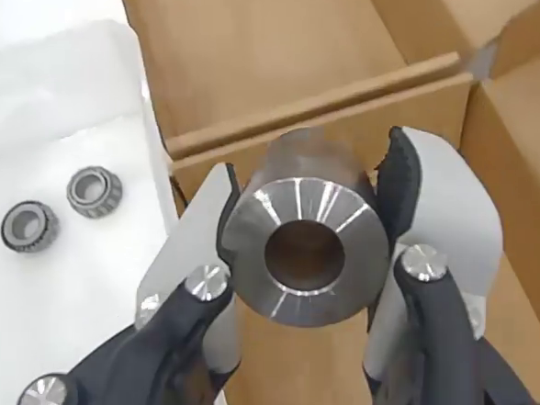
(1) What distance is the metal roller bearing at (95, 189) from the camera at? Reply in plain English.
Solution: Maybe 328 millimeters.
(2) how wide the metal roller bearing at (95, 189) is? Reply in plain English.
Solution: Around 39 millimeters, I'd say.
